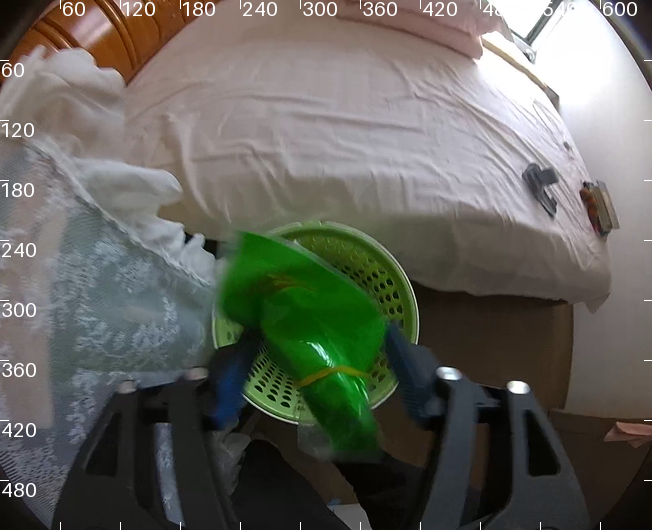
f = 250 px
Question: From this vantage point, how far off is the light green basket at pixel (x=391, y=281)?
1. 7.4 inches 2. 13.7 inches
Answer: 2

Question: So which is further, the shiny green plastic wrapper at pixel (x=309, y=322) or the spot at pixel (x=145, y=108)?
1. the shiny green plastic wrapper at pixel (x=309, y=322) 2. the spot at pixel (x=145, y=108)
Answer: 2

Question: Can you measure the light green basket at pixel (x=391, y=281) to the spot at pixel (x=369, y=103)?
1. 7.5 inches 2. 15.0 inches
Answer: 2

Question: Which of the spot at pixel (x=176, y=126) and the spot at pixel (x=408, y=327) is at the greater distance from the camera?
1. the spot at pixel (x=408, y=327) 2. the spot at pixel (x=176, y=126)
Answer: 2

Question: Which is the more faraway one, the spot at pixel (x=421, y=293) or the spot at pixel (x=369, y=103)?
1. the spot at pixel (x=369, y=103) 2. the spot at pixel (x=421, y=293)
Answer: 2

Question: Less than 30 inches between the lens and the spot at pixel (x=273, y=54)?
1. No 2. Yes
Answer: 2

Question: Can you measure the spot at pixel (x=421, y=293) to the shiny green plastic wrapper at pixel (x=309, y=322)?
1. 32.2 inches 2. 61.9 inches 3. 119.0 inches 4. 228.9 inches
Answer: 1

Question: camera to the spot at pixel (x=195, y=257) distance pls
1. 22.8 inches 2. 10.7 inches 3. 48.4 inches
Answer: 2

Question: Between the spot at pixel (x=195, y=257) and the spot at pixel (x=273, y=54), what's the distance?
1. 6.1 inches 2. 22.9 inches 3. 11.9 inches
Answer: 2

